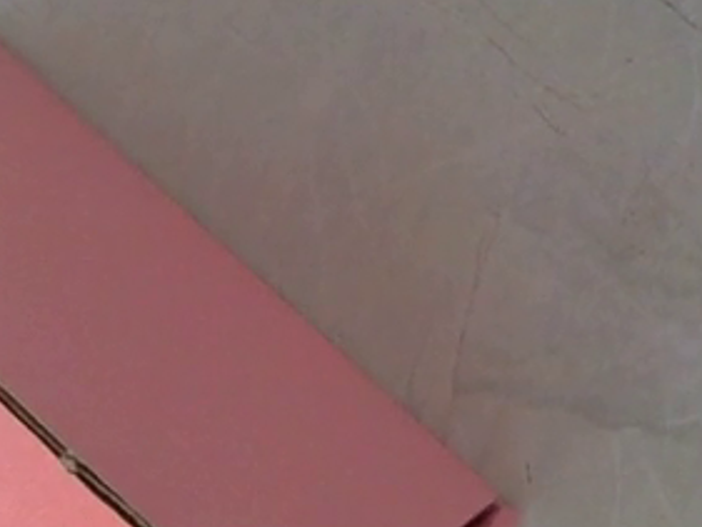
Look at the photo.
From where this photo was taken, how far away is pixel x=128, y=358 in mm? 132
depth of pixel x=348, y=141 relative to pixel x=313, y=385, how much more
Give it in mm. 58
What depth does the camera see pixel x=136, y=485 at in mm? 100
Between pixel x=238, y=485 and pixel x=31, y=1, which is nearer the lens? pixel x=238, y=485
What depth would a depth sensor at the camera report for pixel x=218, y=173 in mm? 254
